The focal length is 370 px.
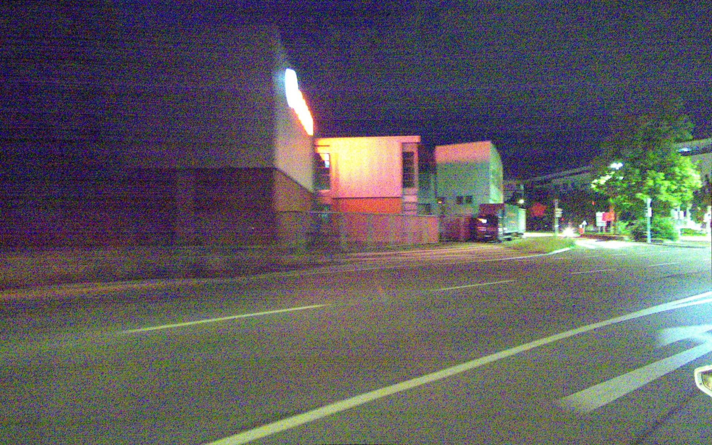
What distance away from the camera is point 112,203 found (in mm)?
19290

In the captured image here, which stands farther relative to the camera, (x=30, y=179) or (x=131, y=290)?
(x=30, y=179)

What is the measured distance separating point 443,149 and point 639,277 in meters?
38.2

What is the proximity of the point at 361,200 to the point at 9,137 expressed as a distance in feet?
80.9

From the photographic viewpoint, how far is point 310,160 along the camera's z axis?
3378 cm

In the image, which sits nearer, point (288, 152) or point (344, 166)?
point (288, 152)

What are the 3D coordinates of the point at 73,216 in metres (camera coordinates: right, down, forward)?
(-15.06, -0.46, 19.32)

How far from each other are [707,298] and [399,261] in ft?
25.3

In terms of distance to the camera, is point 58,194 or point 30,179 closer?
point 30,179

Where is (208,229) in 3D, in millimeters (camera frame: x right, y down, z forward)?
(-7930, 238, 19254)

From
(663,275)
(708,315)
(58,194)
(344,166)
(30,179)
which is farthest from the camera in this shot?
(344,166)

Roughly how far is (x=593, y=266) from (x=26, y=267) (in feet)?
52.1

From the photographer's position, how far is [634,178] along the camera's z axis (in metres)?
42.1

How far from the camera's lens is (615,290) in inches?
320

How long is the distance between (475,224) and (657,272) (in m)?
24.7

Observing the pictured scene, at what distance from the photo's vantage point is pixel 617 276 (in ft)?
33.6

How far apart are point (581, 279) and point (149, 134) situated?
20246mm

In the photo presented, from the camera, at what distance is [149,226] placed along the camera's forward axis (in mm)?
19276

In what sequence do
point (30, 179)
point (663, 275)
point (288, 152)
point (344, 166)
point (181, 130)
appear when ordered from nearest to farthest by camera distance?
point (663, 275) → point (30, 179) → point (181, 130) → point (288, 152) → point (344, 166)

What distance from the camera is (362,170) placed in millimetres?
34107

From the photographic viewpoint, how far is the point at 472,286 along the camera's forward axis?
27.5 ft

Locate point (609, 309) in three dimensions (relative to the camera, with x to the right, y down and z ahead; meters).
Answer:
(4.37, 1.42, 6.37)

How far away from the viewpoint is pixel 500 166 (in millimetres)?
60205
